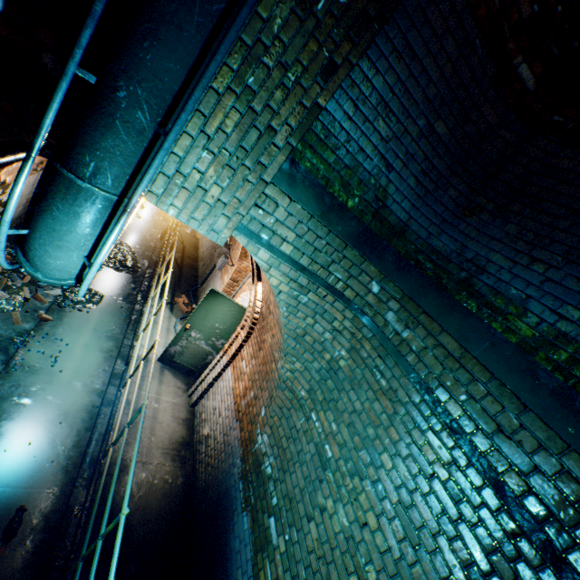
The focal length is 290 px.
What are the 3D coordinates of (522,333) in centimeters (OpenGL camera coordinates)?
(178, -34, -222)

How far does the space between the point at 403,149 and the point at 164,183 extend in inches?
83.6

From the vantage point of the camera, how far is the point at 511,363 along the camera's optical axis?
217cm

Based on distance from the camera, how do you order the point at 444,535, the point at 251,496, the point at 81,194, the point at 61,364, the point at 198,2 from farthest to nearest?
1. the point at 61,364
2. the point at 251,496
3. the point at 444,535
4. the point at 81,194
5. the point at 198,2

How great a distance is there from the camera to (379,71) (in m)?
2.30

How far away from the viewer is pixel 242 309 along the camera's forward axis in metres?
5.83

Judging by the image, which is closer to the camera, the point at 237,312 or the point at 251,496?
the point at 251,496

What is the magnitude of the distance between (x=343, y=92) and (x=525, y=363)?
8.14ft

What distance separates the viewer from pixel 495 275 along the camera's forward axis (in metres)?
2.57

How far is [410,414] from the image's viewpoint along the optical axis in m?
2.58

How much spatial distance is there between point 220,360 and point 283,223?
3736mm

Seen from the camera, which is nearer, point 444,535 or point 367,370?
point 444,535

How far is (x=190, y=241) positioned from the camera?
487 inches

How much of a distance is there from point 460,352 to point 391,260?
1.14 m

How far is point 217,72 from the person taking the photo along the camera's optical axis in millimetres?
1965

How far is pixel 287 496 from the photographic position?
318cm

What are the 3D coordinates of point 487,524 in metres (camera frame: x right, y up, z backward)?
(1.29, -1.53, -1.89)

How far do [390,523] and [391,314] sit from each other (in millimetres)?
1830

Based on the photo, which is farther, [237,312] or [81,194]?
[237,312]

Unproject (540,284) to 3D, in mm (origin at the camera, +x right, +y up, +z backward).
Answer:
(1968, 46, -2277)

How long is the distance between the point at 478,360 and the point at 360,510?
165cm

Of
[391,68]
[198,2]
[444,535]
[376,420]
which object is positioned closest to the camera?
[198,2]

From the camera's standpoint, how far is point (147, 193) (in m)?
2.25
